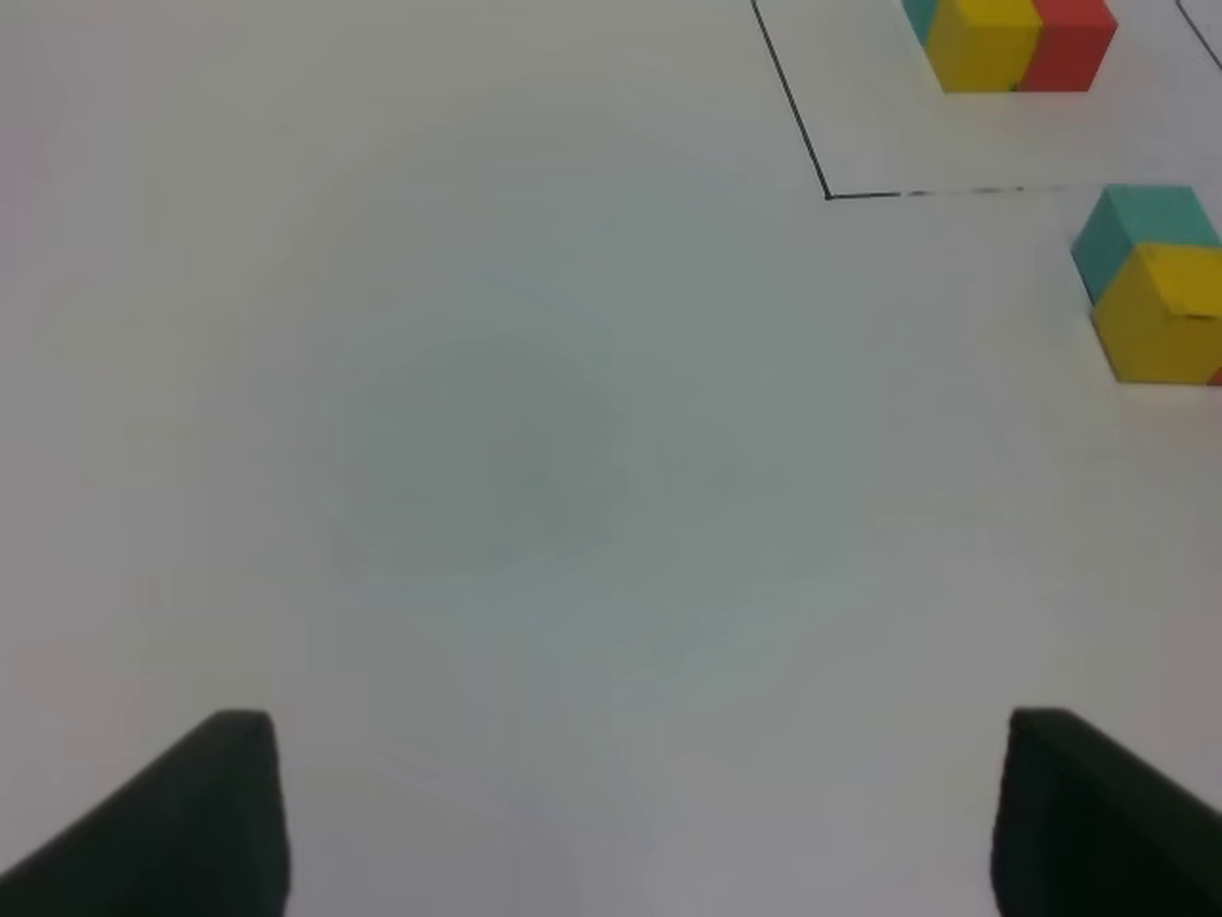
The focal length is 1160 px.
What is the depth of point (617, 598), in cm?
39.2
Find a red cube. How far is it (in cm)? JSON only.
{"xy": [1079, 27], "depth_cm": 55.1}
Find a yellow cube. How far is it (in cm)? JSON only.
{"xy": [982, 42], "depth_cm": 55.4}
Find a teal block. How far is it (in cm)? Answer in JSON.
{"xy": [1131, 214], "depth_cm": 47.7}
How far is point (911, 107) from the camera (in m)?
0.56
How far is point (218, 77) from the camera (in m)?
0.54
